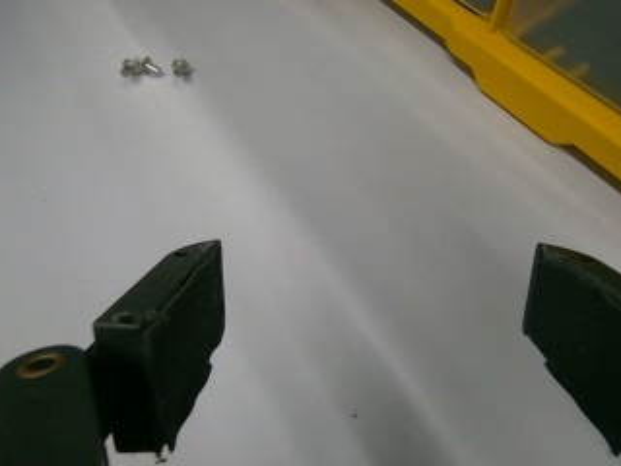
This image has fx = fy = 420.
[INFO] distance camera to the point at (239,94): 23.4 centimeters
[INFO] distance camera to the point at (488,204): 18.6 centimeters
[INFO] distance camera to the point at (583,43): 17.5 centimeters
